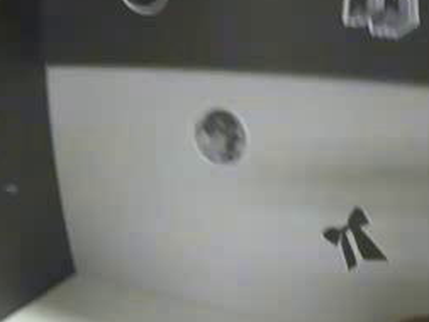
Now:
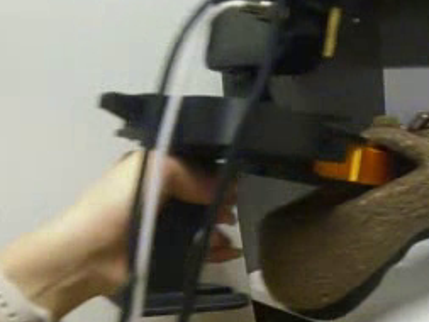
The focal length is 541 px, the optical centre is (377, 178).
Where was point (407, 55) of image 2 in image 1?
[76, 50]
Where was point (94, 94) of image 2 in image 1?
out of view
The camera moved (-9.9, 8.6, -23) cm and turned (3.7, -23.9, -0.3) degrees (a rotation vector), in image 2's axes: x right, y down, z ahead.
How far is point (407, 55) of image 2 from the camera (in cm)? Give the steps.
Same point in image 1: (76, 50)
Lens distortion: too large to triangulate
Estimated depth ≈ 64.4 cm
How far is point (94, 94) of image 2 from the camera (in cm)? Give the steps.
Same point in image 1: out of view, so can't triangulate
Estimated depth ≈ 36.4 cm
